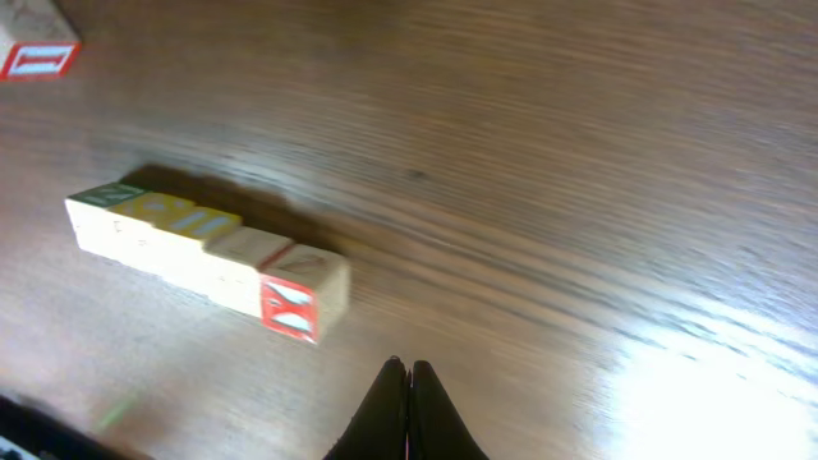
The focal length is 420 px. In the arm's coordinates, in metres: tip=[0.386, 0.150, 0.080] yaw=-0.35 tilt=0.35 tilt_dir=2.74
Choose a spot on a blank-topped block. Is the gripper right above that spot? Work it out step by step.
Blank-topped block: pixel (304, 279)
Where the gripper would land: (480, 235)
Error right in the picture ≈ -0.069 m
Error up in the picture ≈ -0.021 m
Picture right, in the arm's axes = (cos(yaw), sin(yaw)) = (cos(-0.35), sin(-0.35)) = (0.939, -0.343)
Picture up, in the arm's axes = (-sin(yaw), cos(yaw)) = (0.343, 0.939)
Move = error right * picture right + error up * picture up = -0.069 * (0.939, -0.343) + (-0.021) * (0.343, 0.939) = (-0.072, 0.004) m
Goal = tip + move = (0.386, 0.150) + (-0.072, 0.004) = (0.314, 0.154) m
Distance to move = sqrt((-0.072)^2 + 0.004^2) = 0.072 m
Lined up (within 0.02 m)? 0.072 >= 0.02, so no
